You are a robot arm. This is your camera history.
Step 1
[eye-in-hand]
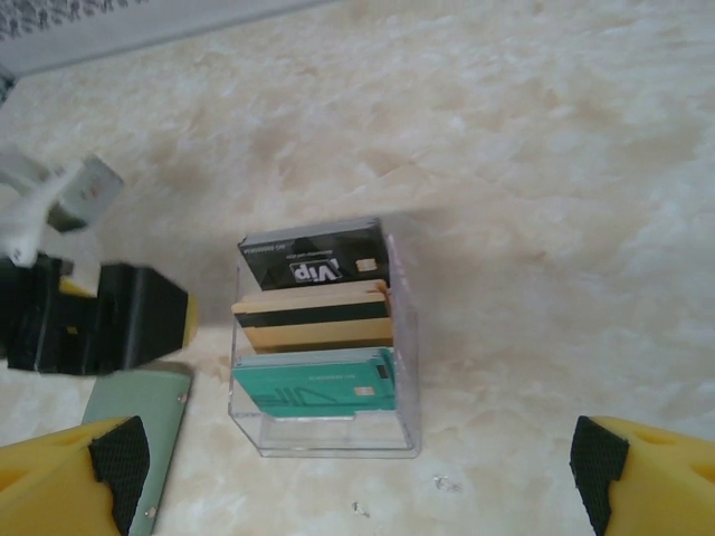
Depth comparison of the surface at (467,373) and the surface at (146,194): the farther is the surface at (146,194).
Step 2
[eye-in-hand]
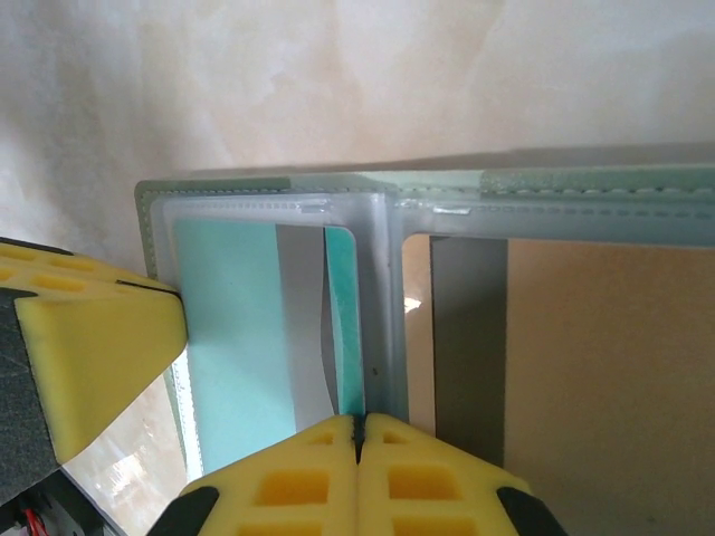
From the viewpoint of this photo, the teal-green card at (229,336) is 5 inches away.
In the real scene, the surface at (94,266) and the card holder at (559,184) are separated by 5 inches, point to point.
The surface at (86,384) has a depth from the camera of 4 inches.
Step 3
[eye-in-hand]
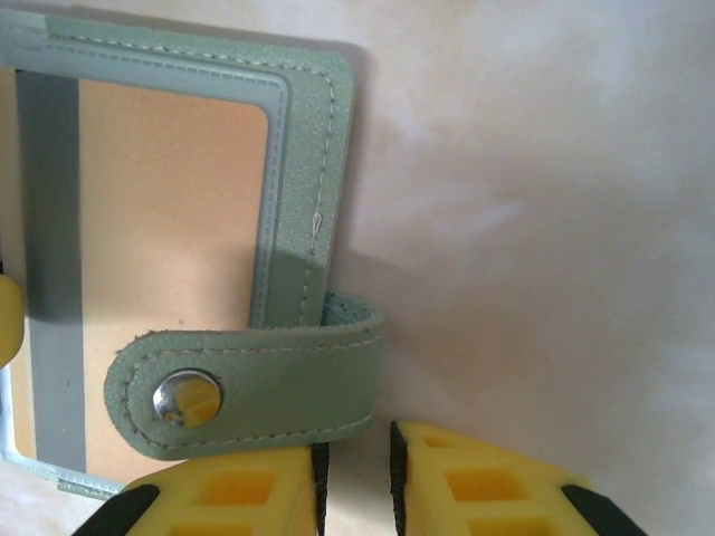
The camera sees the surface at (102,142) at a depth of 3 inches.
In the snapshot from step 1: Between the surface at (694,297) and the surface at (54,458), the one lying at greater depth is the surface at (694,297).
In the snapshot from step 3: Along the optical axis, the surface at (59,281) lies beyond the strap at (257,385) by 1 inch.
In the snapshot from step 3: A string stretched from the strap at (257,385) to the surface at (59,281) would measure 2 inches.
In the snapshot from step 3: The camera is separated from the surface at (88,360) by 4 inches.
